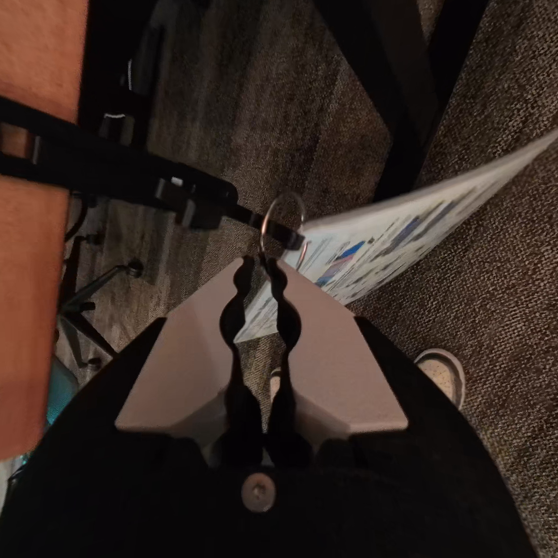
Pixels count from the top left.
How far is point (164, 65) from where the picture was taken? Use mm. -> 1092 mm
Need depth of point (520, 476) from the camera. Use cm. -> 55.6 cm
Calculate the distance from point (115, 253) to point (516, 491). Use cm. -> 152.6 cm
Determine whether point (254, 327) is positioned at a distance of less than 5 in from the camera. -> Nope
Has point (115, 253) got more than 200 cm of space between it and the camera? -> Nope
